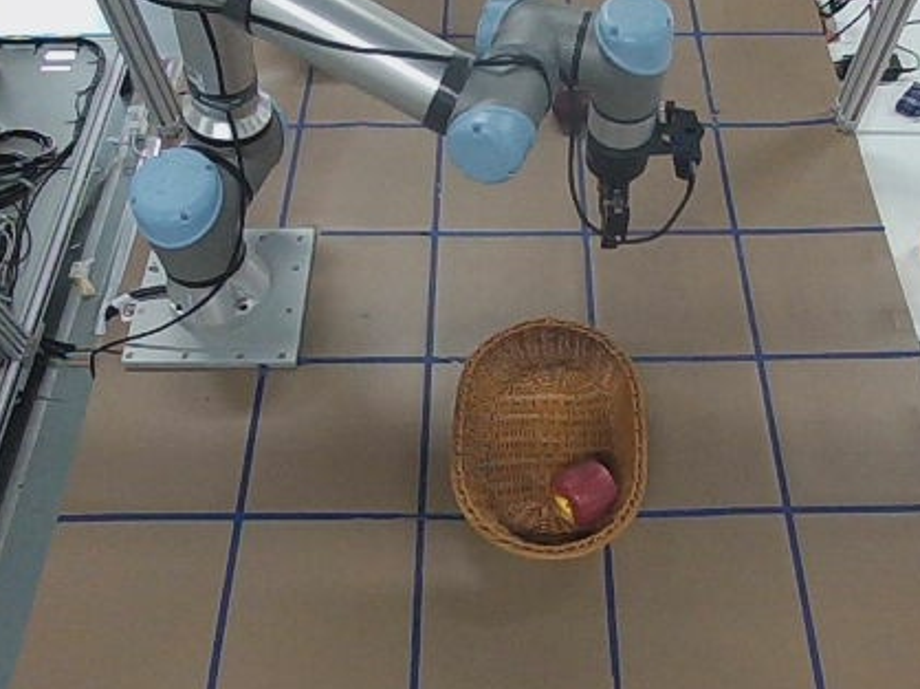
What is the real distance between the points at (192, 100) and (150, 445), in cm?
46.5
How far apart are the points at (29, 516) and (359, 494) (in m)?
1.27
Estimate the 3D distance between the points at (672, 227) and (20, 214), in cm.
180.9
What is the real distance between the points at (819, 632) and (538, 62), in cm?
73.0
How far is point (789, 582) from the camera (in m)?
1.02
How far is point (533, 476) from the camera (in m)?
1.07
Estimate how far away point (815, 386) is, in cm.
115.4
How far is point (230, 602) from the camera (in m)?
1.01
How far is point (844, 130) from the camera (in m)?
1.40
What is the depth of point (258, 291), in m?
1.18
